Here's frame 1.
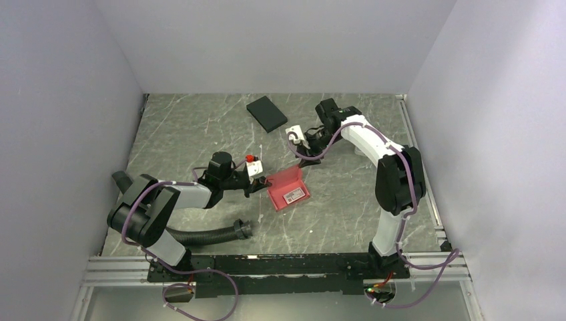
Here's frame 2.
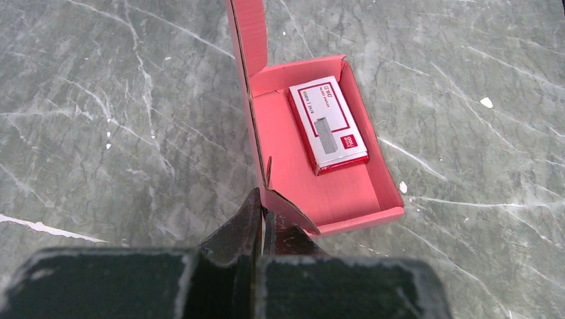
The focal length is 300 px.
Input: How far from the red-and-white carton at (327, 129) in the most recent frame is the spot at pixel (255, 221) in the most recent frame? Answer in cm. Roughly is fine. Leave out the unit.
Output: 13
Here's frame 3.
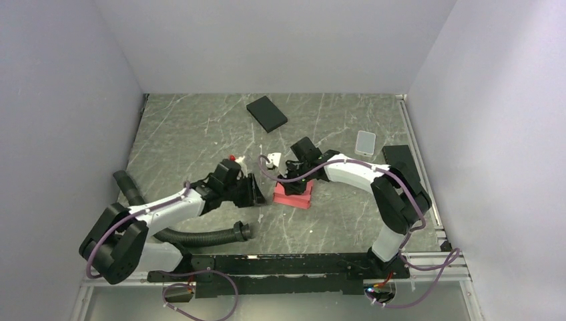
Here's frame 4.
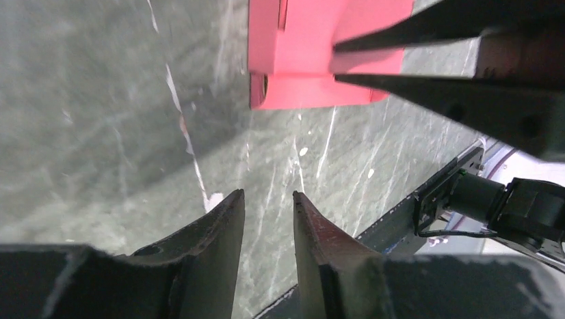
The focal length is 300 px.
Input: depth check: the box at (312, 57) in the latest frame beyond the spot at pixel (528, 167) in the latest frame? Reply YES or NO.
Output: NO
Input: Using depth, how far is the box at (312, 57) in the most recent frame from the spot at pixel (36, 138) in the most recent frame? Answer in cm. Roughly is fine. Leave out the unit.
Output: 14
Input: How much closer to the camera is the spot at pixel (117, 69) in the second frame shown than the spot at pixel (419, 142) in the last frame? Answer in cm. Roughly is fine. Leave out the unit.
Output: 10
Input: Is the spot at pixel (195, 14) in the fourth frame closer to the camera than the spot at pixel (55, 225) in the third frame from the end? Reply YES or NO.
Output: YES
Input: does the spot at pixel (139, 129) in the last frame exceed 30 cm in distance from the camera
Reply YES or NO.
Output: NO
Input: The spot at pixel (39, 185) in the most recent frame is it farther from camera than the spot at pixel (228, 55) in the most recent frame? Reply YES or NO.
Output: NO
